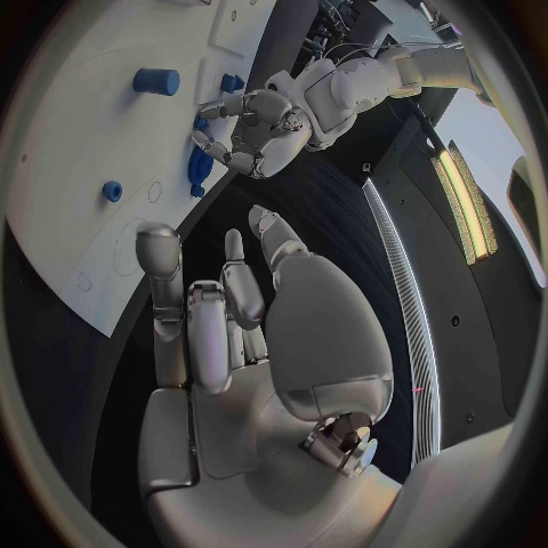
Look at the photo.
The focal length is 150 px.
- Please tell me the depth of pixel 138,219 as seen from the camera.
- Pixel 138,219 sits about 139 millimetres away.
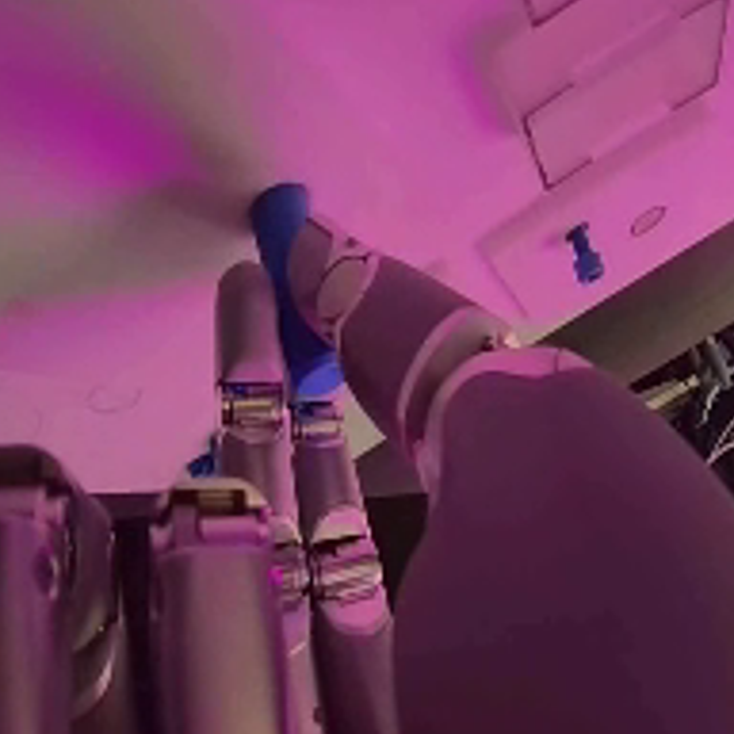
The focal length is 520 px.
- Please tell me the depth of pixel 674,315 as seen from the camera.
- Pixel 674,315 sits about 457 millimetres away.
